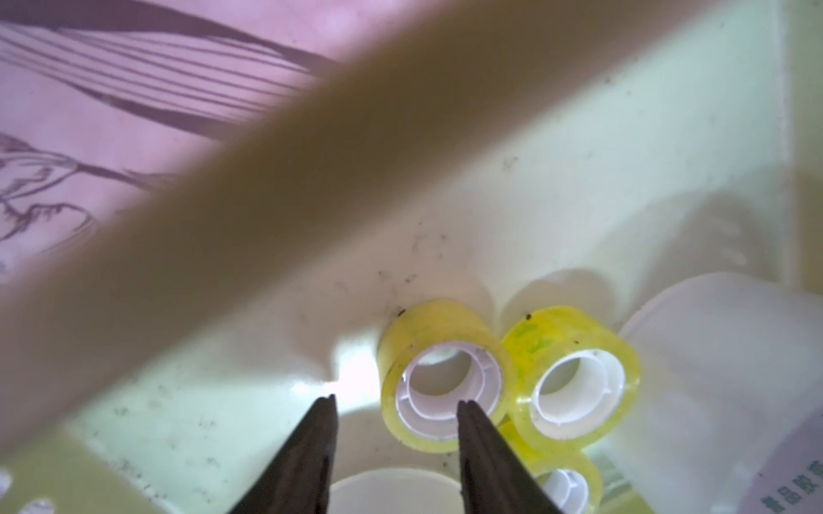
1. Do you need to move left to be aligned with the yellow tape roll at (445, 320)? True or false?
False.
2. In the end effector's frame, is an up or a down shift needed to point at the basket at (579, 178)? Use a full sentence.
In the gripper frame, pointing straight at the basket at (579, 178) requires the gripper to move up.
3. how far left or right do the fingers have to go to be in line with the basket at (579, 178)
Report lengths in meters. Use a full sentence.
The horizontal offset in the image from the tool tip to the basket at (579, 178) is 0.060 meters to the right.
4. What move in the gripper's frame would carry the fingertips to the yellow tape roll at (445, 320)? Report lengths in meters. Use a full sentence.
In the gripper frame, the offset from the fingertips to the yellow tape roll at (445, 320) is 0.015 meters to the right, 0.028 meters up and 0.011 meters forward.
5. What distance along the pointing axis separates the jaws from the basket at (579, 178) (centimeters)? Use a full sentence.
Along the gripper's pointing direction, the basket at (579, 178) lies ahead of the fingertips by 3.2 centimeters.
